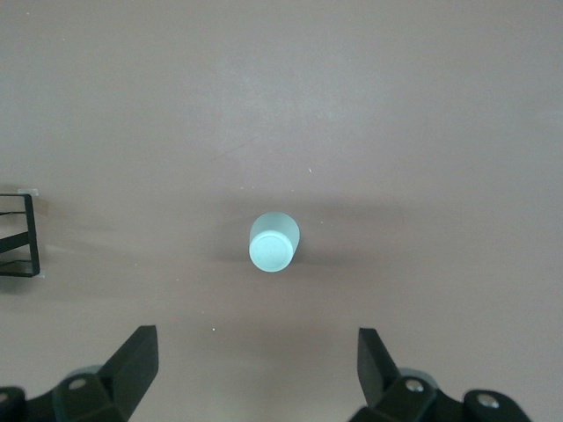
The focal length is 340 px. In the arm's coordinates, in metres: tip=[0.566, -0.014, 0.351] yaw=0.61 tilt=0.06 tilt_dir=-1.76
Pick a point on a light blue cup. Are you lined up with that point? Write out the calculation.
Light blue cup: at (274, 232)
Spot straight below the gripper: (283, 218)
Offset right in the image: about -0.009 m
Offset up in the image: about -0.009 m
Image right, in the arm's axes = (cos(yaw), sin(yaw)) = (cos(0.61), sin(0.61)) = (0.820, 0.573)
Image up, in the arm's axes = (-sin(yaw), cos(yaw)) = (-0.573, 0.820)
Move = offset right * image right + offset up * image up = -0.009 * (0.820, 0.573) + (-0.009) * (-0.573, 0.820) = (-0.002, -0.013) m
Goal = tip + move = (0.566, -0.014) + (-0.002, -0.013) = (0.564, -0.027) m
Length of the move = sqrt((-0.002)^2 + (-0.013)^2) = 0.013 m
Lined up (within 0.02 m)? 0.013 < 0.02, so yes
